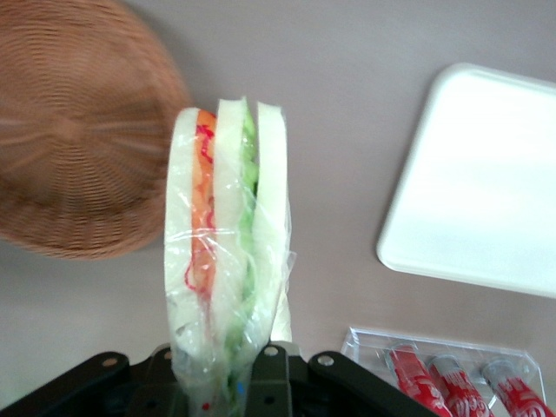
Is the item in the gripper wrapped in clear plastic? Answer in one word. Yes
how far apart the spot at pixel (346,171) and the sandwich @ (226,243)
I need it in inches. Roughly 13.3 inches
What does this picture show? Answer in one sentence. A black gripper holds a clear-wrapped sandwich above a grey surface with a wicker basket, a white tray and some red cans or bottles in a clear container.
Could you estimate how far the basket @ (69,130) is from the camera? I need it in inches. Roughly 15.0 inches
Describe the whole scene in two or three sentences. A black gripper at the bottom of the view holds a sandwich in clear wrapping, with white bread and orange and green fillings. Behind it is a plain grey surface with a round brown wicker basket on the left and a white tray with rounded corners on the right. At the lower right, a clear plastic container holds three red drink containers with white lettering.
